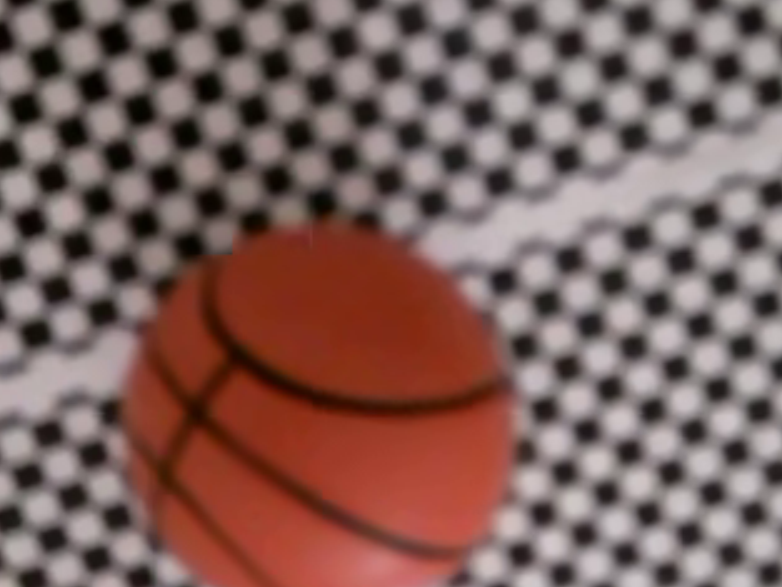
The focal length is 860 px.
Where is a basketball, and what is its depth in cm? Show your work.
Location: (321, 423)
Opposite edges: (123, 422), (510, 422)
Size in pixels = 510 − 123 = 387 px
Actual size ≈ 5.3 cm
Distance from the camera = focal length × actual size / size in pixels = 860 × 5.3 / 387 = 11.8 cm
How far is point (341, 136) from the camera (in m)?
0.164
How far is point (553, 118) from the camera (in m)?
0.164
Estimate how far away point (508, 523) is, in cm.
17.4
